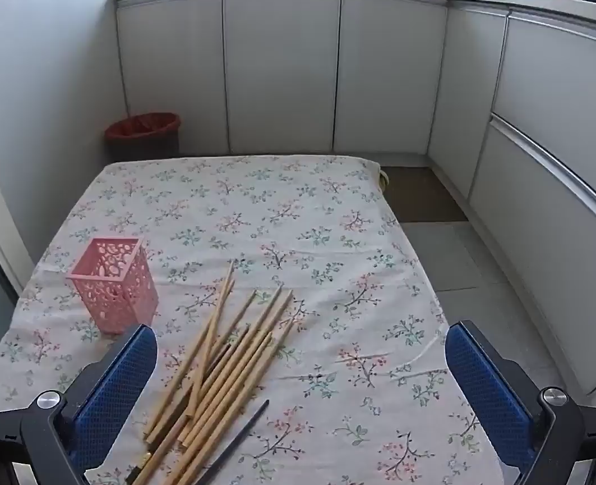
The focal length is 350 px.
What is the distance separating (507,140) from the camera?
788 mm

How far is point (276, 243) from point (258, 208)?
0.099 metres

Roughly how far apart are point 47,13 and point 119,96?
0.506 metres

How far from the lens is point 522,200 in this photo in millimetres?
752

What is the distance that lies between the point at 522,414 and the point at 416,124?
1.362 m

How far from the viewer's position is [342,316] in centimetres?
41.8

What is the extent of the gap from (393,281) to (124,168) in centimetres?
61.4

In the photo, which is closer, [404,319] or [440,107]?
[404,319]

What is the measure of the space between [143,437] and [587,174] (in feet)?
2.753

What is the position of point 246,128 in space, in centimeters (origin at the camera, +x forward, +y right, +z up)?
(123.5, -19.2, 42.4)

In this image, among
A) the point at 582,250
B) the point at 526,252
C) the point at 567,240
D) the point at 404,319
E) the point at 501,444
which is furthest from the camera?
the point at 526,252

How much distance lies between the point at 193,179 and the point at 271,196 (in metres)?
0.171

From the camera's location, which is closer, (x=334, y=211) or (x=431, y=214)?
(x=334, y=211)

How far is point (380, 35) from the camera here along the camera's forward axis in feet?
3.378

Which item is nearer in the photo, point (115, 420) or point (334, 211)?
point (115, 420)

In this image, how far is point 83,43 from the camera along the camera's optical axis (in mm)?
758

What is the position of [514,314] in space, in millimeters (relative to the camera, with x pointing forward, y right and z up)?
(794, 587, -201)

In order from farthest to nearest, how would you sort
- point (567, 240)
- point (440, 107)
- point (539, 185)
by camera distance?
point (440, 107) > point (539, 185) > point (567, 240)

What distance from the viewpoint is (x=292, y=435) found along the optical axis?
0.296m

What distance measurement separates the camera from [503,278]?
2.954 feet

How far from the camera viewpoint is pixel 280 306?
1.391ft

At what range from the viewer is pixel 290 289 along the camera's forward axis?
0.453m

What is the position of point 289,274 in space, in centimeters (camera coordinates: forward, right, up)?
(47.4, -1.2, -4.4)
